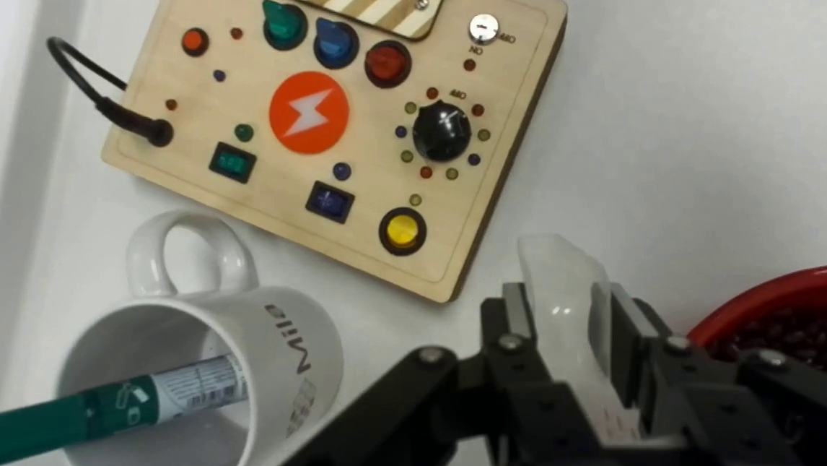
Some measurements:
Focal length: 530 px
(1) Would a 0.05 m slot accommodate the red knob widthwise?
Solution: Yes.
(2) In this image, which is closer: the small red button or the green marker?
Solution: I'd say the green marker.
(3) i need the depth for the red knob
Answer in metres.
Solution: Close to 0.245 m.
